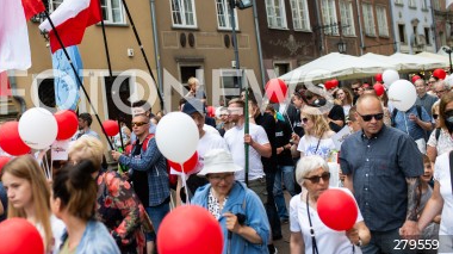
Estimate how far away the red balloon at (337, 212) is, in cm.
374.4
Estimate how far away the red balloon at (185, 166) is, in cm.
591.0
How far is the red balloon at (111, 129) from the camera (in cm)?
902.3
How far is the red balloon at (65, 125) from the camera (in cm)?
631.2
